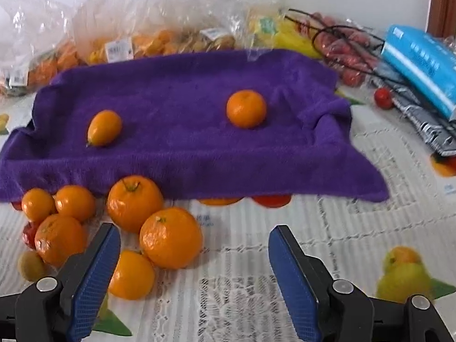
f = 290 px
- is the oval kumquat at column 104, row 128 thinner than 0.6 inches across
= no
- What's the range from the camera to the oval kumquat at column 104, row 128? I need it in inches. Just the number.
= 11.1
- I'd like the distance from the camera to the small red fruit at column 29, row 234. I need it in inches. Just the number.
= 8.0
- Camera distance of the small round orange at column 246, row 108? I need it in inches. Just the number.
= 10.9
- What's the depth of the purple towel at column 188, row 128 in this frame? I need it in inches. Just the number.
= 11.9
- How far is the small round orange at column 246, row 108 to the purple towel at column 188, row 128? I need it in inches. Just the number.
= 2.6
